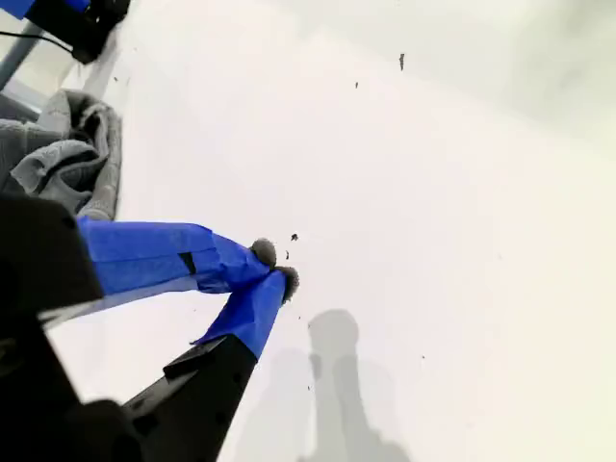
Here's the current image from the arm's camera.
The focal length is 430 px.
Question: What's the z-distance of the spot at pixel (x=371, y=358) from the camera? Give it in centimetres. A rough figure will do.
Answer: ~15 cm

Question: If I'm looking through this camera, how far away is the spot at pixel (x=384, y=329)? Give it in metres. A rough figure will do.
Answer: ~0.15 m

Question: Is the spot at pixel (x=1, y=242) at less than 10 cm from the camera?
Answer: yes

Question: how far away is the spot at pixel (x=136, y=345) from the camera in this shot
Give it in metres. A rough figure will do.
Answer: ~0.24 m

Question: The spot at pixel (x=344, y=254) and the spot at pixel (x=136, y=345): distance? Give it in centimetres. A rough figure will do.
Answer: ~14 cm

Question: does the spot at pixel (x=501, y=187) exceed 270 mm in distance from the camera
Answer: no

